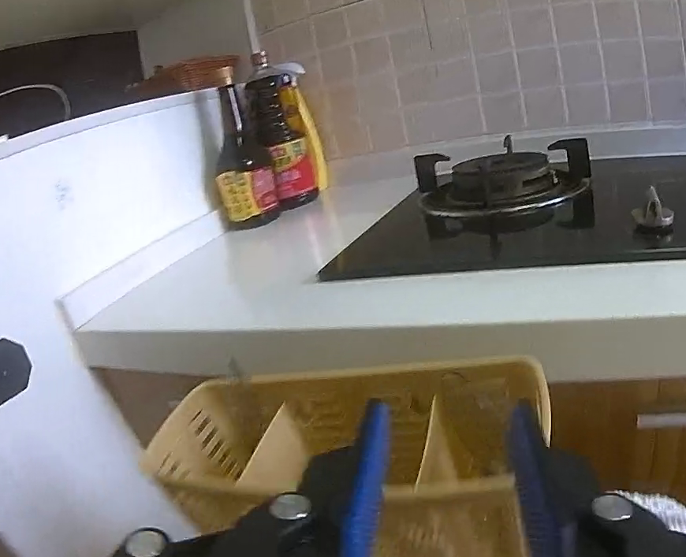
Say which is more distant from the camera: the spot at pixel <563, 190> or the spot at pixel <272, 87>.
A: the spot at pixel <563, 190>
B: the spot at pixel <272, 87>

B

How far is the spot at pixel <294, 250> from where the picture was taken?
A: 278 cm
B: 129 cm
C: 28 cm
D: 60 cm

D

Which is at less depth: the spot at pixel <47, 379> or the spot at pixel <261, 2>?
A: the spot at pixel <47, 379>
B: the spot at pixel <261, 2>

A

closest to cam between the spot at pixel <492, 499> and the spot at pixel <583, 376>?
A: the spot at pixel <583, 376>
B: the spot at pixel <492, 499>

B

